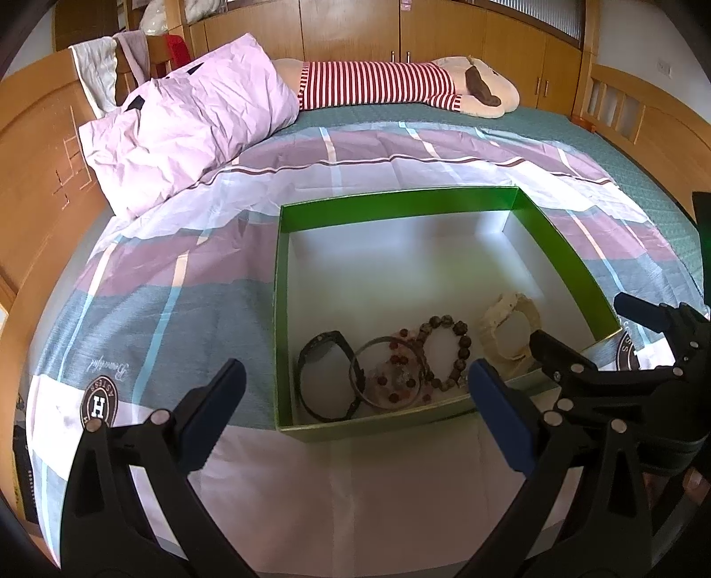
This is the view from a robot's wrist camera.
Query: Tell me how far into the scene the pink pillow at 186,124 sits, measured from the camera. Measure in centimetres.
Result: 39.5
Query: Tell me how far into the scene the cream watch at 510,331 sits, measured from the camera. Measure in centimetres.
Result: 23.1
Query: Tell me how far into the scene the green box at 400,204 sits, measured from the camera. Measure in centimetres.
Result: 27.2
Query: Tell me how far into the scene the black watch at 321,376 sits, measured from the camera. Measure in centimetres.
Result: 21.6
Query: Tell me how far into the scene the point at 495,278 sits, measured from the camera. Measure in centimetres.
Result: 27.8
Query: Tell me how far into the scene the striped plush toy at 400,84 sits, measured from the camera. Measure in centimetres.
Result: 71.6
